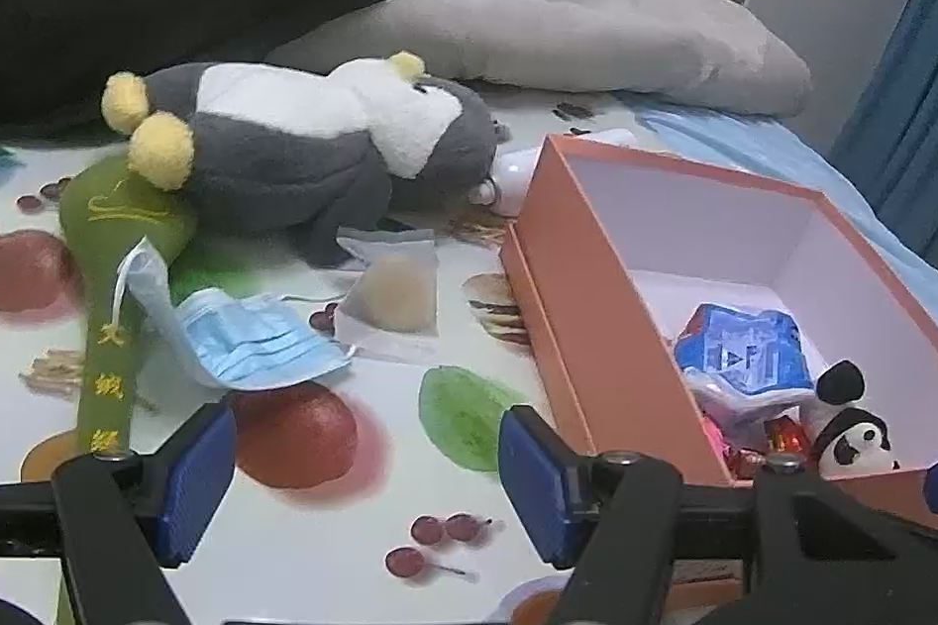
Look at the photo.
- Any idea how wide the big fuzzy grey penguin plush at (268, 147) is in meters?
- 0.147 metres
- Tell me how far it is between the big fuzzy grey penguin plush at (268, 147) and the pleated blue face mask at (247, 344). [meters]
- 0.137 metres
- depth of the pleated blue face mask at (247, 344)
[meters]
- 0.471 metres
